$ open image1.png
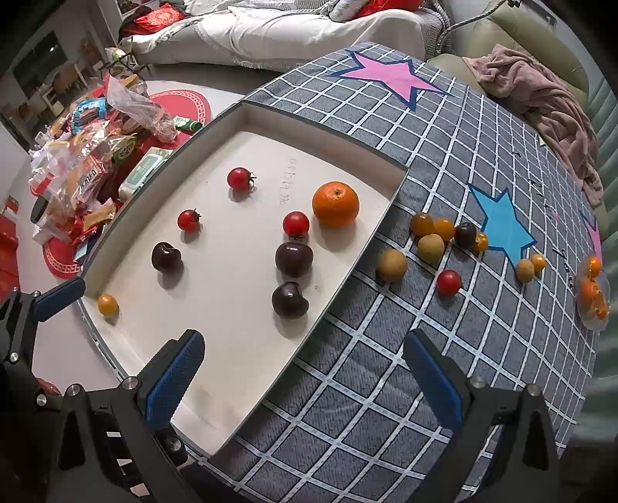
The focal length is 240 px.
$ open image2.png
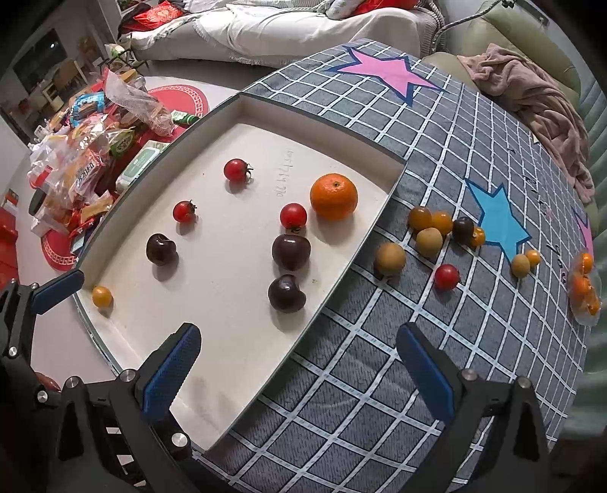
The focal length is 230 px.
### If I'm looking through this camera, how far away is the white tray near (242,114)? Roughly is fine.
Roughly 0.24 meters

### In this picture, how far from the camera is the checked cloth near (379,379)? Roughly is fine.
Roughly 0.16 meters

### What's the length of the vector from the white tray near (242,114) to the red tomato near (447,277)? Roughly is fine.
Roughly 0.28 meters

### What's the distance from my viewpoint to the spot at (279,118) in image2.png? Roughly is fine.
Roughly 0.23 meters

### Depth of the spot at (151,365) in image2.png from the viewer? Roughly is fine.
Roughly 0.07 meters

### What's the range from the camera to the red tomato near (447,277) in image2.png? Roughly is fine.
Roughly 0.17 meters

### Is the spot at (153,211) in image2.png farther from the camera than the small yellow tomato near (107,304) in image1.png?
Yes

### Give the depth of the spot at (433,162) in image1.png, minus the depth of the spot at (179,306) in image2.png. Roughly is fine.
0.06 meters

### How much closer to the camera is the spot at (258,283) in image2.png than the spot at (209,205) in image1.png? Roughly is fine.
0.03 meters

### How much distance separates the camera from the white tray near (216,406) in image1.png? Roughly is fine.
Roughly 0.16 meters

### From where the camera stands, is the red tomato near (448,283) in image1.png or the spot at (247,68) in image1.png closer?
The red tomato near (448,283) in image1.png

